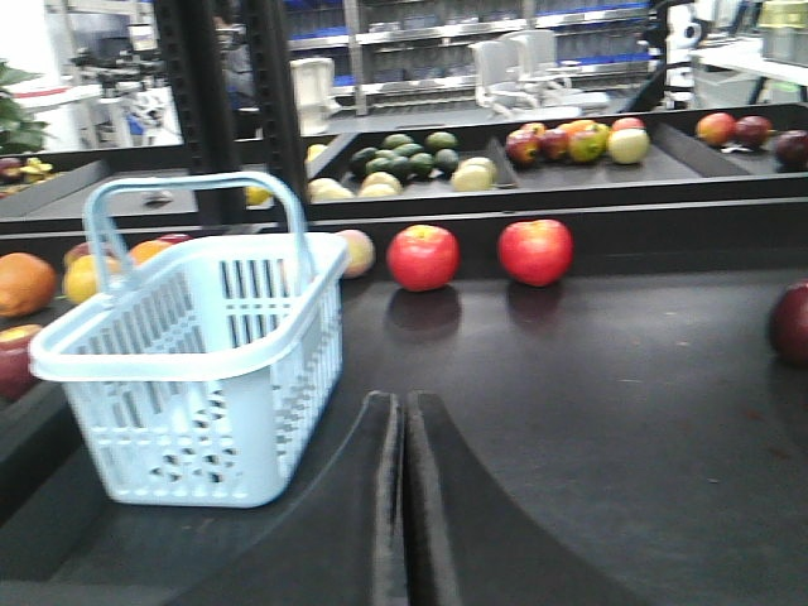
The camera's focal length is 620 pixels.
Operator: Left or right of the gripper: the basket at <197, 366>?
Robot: Left for the basket at <197, 366>.
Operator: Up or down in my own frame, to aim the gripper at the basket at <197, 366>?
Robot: Go down.
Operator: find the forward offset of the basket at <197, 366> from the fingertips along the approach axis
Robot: 27.2 cm.
